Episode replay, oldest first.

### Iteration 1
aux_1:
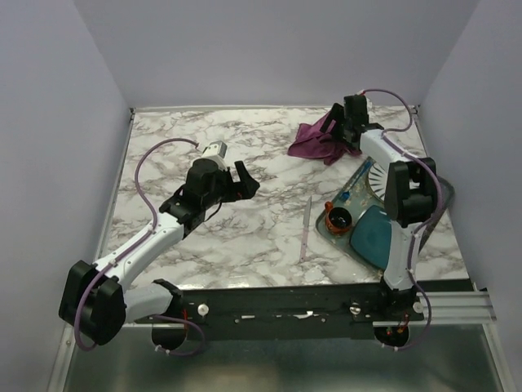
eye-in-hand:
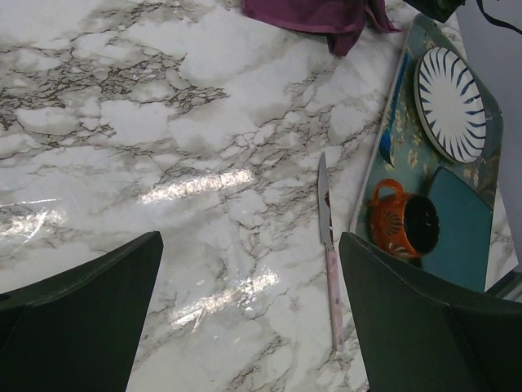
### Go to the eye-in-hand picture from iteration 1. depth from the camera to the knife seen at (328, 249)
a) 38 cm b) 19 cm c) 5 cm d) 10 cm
a


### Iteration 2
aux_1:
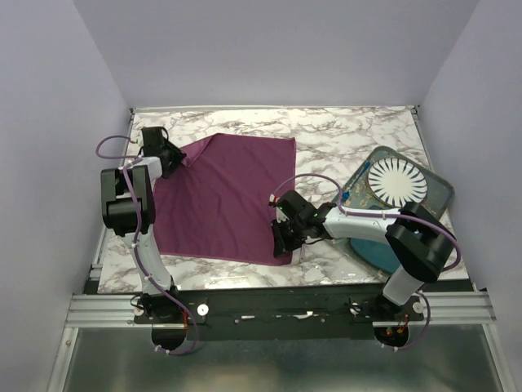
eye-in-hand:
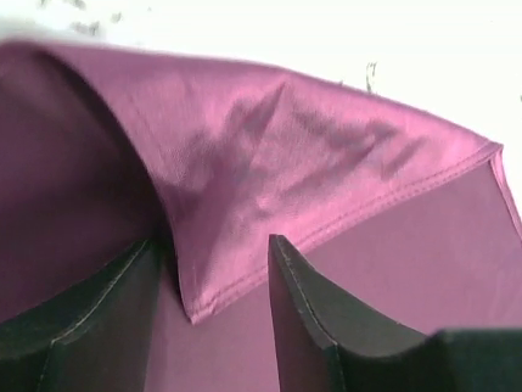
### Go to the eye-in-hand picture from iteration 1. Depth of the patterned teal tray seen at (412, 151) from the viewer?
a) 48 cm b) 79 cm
a

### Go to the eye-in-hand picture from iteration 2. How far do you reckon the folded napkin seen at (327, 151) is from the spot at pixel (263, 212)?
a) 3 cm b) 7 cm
a

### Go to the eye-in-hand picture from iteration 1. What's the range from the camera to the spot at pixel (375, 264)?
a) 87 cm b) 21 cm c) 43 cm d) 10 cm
d

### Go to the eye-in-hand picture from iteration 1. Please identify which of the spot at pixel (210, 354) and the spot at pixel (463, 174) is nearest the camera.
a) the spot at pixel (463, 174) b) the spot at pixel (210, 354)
b

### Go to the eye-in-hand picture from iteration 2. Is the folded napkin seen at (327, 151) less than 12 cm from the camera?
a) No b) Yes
a

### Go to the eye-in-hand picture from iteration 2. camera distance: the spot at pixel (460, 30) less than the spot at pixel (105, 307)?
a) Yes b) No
b

